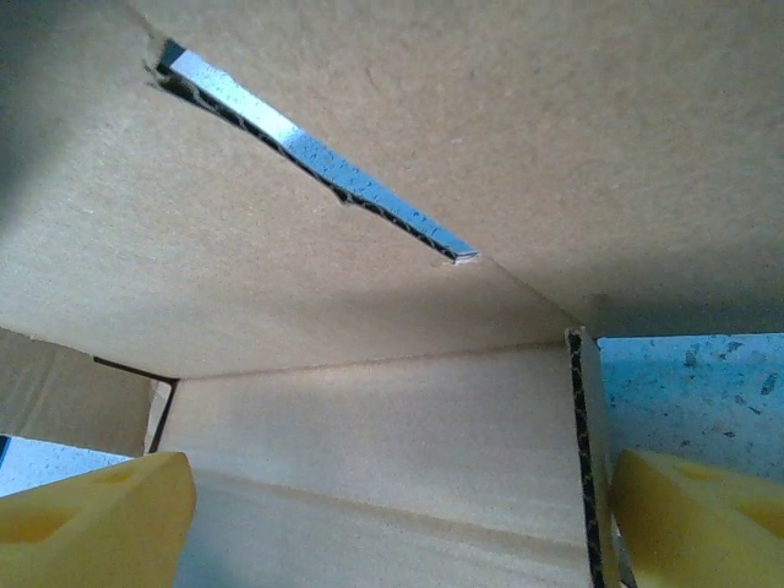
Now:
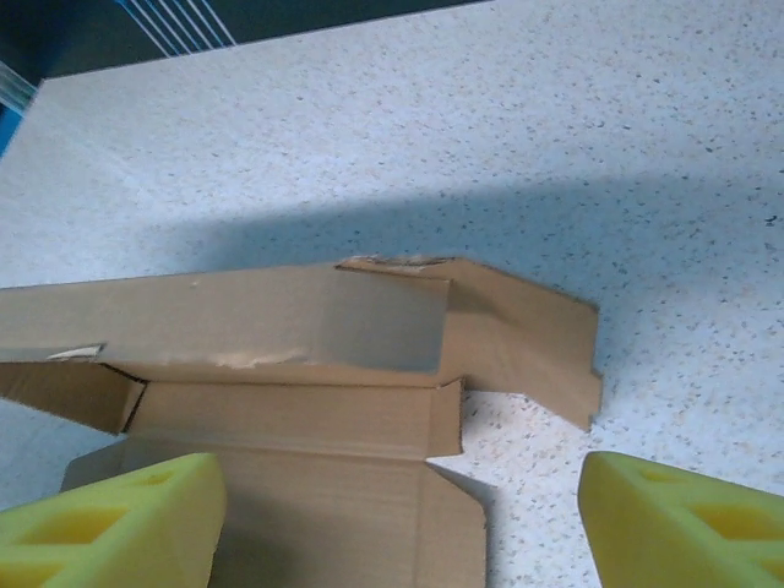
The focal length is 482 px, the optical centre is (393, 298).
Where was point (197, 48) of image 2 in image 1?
out of view
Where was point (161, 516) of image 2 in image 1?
on the gripper
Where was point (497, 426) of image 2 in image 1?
out of view
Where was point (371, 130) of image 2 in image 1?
out of view
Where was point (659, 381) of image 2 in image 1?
out of view
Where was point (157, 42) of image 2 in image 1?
out of view
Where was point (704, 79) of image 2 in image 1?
out of view
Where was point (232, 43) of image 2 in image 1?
out of view
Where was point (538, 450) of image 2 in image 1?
out of view
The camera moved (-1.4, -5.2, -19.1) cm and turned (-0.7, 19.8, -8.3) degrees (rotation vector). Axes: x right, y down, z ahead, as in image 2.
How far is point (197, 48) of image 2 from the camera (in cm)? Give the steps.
Same point in image 1: out of view, so can't triangulate
Estimated depth ≈ 59.4 cm
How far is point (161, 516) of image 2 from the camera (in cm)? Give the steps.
Same point in image 1: it moves with the camera, so can't triangulate
Estimated depth ≈ 7.0 cm
